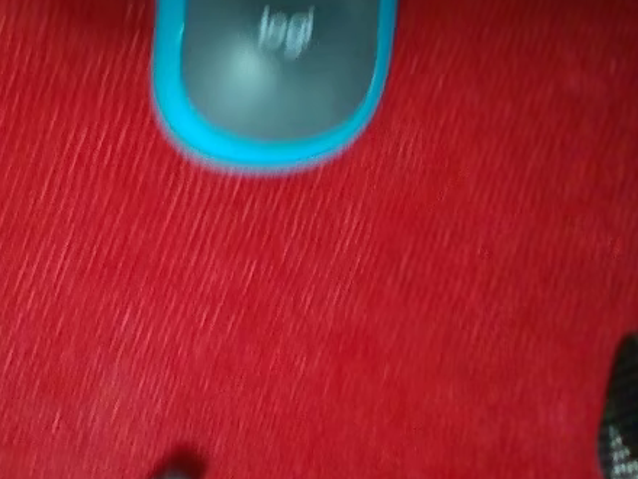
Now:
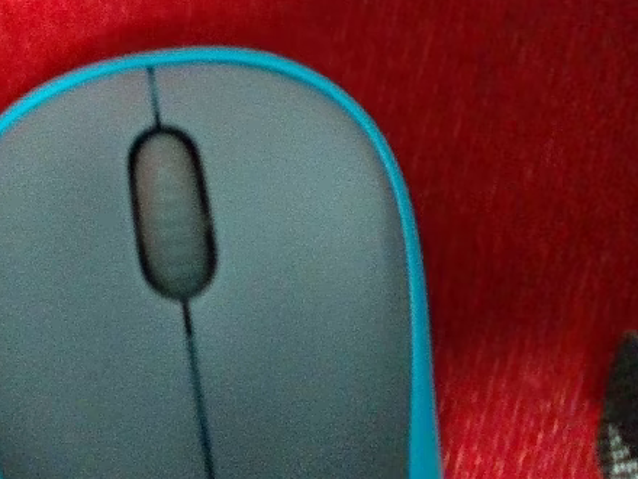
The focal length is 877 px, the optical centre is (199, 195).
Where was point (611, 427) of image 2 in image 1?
on the gripper
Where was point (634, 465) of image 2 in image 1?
on the gripper
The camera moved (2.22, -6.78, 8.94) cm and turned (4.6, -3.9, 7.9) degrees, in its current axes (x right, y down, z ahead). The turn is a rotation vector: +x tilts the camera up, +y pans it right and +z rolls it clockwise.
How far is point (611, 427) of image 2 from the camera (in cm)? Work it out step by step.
Match in image 1: it moves with the camera, so can't triangulate
Estimated depth ≈ 9.9 cm
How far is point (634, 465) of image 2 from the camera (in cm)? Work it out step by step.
Match in image 1: it moves with the camera, so can't triangulate
Estimated depth ≈ 9.7 cm
